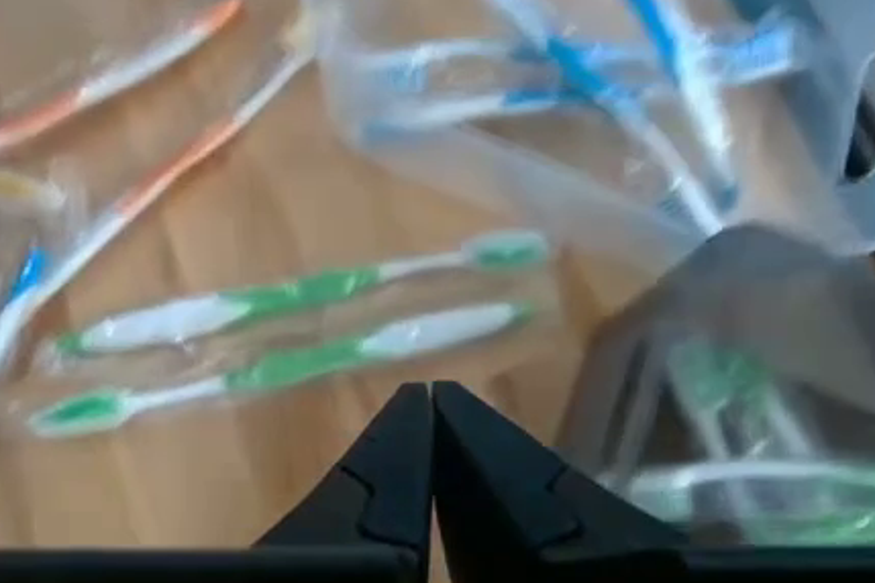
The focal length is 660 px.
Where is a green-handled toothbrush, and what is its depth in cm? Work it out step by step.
Pixel: (92, 412)
Opposite edges: (29, 427), (531, 308)
Size in the image = sqrt((531 - 29)^2 + (427 - 308)^2) = 516 px
True size ≈ 18.8 cm
Distance from the camera = focal length * true size / size in the image = 660 * 18.8 / 516 = 24.0 cm
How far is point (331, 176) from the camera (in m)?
0.264
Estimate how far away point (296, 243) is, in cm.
25.6
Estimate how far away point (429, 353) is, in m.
0.251
